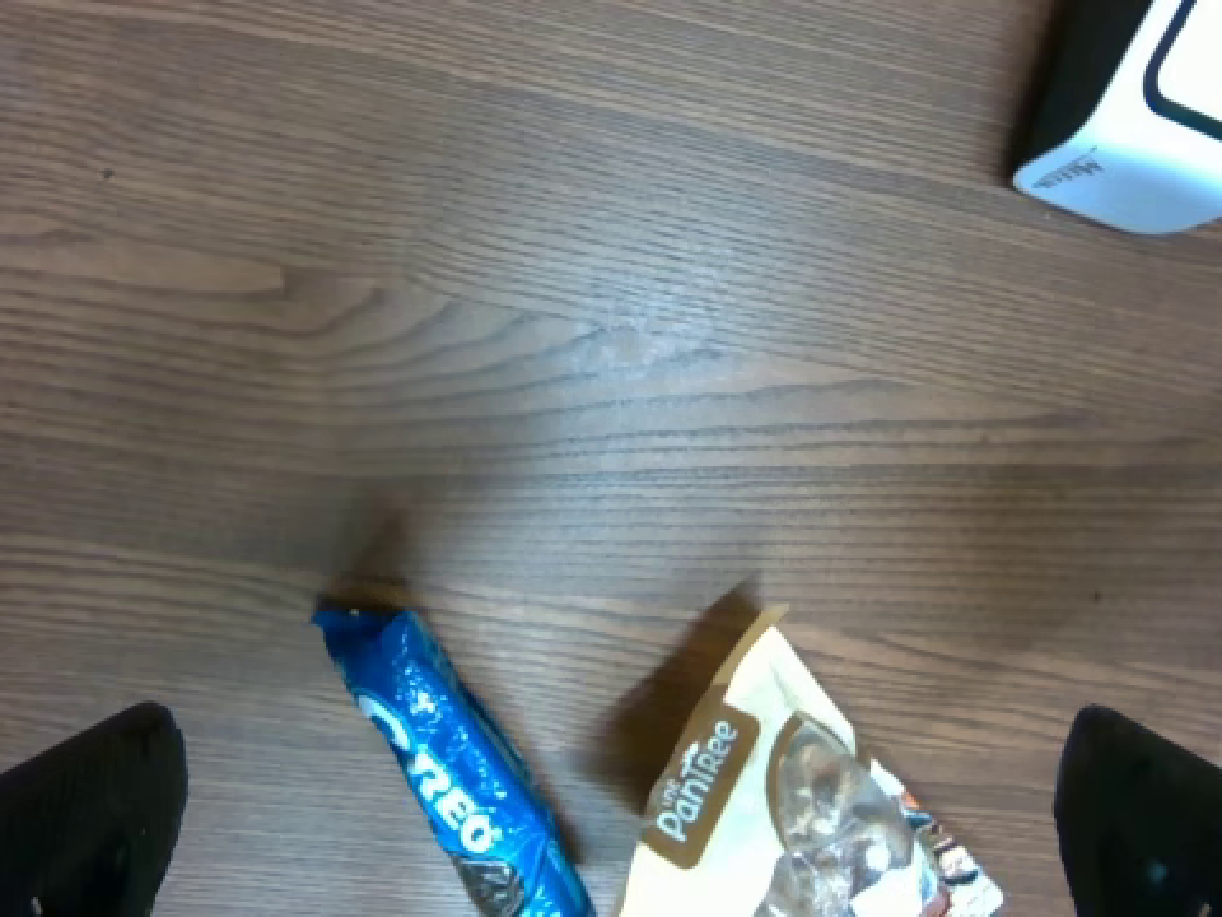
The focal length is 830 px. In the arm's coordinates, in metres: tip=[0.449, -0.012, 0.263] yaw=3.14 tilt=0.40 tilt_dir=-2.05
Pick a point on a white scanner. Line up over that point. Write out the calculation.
White scanner: pixel (1192, 80)
Where the gripper would land: (489, 476)
Offset right in the picture ≈ 0.268 m
Offset up in the picture ≈ 0.160 m
Picture right, in the arm's axes = (cos(yaw), sin(yaw)) = (cos(3.14), sin(3.14)) = (-1.000, 0.002)
Picture up, in the arm's axes = (-sin(yaw), cos(yaw)) = (-0.002, -1.000)
Move = offset right × picture right + offset up × picture up = 0.268 × (-1.000, 0.002) + 0.160 × (-0.002, -1.000) = (-0.268, -0.159) m
New position = tip + move = (0.449, -0.012) + (-0.268, -0.159) = (0.181, -0.171) m
Distance to move = √((-0.268)² + (-0.159)²) = 0.312 m
Lined up before the move (within 0.02 m)? 0.312 ≥ 0.02, so no
